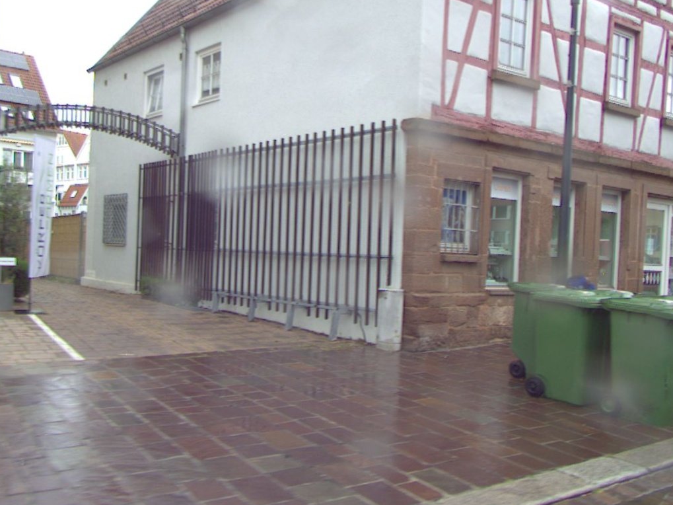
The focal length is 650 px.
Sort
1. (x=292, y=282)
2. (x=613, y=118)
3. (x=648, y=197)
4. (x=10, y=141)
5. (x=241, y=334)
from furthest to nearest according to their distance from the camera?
1. (x=10, y=141)
2. (x=648, y=197)
3. (x=613, y=118)
4. (x=292, y=282)
5. (x=241, y=334)

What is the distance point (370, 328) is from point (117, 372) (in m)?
8.21

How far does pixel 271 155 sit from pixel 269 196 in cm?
70

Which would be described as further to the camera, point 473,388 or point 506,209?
point 506,209

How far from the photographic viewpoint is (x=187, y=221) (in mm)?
12944

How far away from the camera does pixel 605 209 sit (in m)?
12.9

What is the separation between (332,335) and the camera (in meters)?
9.67

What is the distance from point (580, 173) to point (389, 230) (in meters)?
4.29

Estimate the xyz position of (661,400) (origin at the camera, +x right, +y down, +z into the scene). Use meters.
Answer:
(2.85, 1.28, 6.26)

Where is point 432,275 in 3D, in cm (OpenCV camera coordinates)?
(132, 31, 950)

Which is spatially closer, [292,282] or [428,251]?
[428,251]

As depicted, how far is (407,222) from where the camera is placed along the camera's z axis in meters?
9.24

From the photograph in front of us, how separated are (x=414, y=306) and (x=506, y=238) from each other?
2570mm

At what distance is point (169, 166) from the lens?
13.8 metres

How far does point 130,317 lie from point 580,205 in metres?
7.79

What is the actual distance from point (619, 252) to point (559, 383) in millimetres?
6737

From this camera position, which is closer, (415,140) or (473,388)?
(415,140)

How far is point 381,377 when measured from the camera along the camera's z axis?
9.27 metres

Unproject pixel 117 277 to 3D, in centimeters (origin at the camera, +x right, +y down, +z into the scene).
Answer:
(-535, 60, 1529)

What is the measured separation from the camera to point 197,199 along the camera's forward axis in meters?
12.6

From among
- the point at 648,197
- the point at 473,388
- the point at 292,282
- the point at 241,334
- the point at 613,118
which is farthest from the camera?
the point at 648,197

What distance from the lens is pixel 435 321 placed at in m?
9.50

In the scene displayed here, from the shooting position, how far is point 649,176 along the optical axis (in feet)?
43.7
